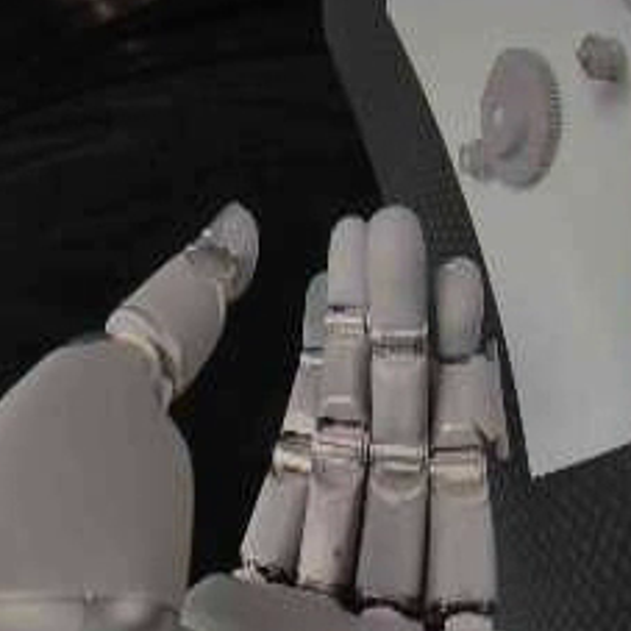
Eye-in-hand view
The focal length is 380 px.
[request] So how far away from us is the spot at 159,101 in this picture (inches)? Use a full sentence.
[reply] The spot at 159,101 is at a depth of 41.9 inches.
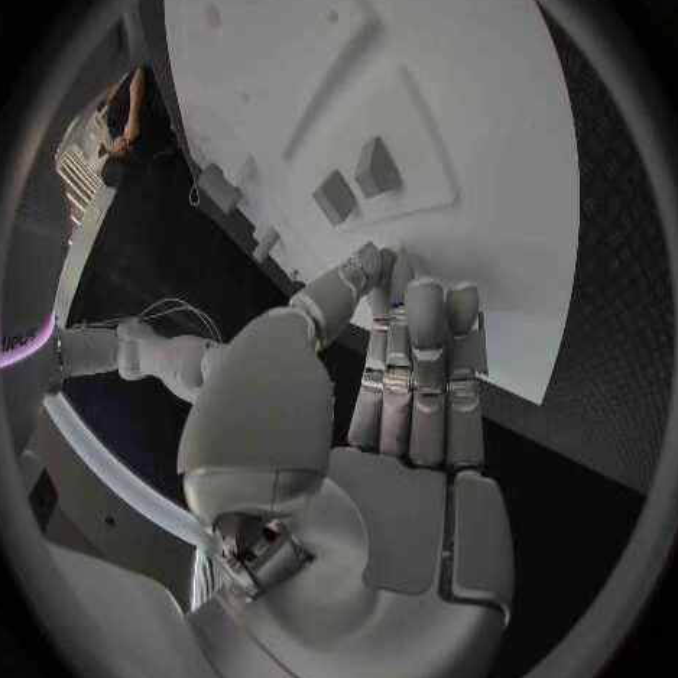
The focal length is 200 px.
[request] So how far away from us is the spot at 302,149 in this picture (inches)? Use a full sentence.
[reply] The spot at 302,149 is at a depth of 4.2 inches.
